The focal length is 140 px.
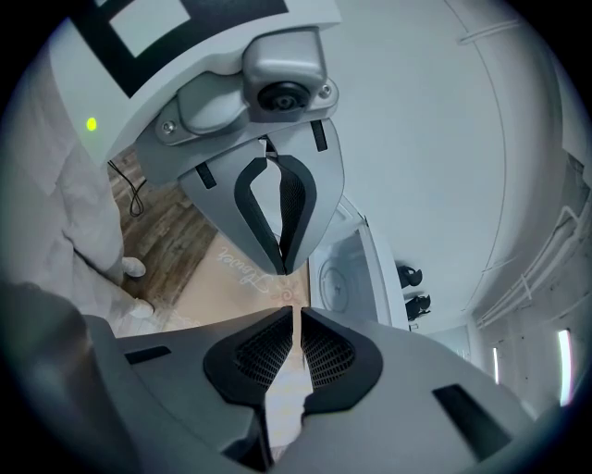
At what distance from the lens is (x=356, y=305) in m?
0.54

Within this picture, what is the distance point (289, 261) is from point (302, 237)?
2.6cm

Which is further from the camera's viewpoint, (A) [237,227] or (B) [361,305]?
(B) [361,305]

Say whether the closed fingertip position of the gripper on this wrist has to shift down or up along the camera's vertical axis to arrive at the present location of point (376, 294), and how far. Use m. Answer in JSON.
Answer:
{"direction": "down", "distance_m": 0.079}

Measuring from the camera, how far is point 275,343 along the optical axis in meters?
0.06

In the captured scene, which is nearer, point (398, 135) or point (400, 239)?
point (398, 135)

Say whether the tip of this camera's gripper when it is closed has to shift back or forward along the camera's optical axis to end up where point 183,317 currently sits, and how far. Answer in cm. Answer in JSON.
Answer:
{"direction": "forward", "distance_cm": 8.7}

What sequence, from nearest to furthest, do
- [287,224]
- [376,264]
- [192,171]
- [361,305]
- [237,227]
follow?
[192,171] < [237,227] < [287,224] < [376,264] < [361,305]

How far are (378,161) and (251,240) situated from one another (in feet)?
2.98

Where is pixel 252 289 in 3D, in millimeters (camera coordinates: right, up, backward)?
(-111, -126, -323)

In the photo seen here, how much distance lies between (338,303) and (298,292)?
0.17 m

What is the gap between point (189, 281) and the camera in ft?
0.75

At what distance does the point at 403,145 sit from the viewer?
58.5 cm

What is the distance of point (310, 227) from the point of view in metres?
0.11

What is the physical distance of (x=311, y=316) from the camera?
76mm

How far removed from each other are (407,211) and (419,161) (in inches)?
15.87

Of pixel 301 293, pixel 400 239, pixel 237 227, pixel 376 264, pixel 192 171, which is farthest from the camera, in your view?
pixel 400 239

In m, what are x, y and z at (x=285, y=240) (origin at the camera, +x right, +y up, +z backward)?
(-0.011, -0.002, -0.119)

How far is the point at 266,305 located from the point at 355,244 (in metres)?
0.39

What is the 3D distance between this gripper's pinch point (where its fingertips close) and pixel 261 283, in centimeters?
26.2

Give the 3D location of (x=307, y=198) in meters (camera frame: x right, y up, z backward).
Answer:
(0.007, 0.029, -0.100)

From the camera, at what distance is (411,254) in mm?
1285

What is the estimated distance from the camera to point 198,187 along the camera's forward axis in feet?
0.25

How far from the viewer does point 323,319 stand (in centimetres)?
6.7

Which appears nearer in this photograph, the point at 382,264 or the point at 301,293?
the point at 382,264

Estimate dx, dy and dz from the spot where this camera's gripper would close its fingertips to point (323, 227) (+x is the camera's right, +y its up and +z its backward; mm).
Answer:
(27, 62, -4)

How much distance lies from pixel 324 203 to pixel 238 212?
6.3 cm
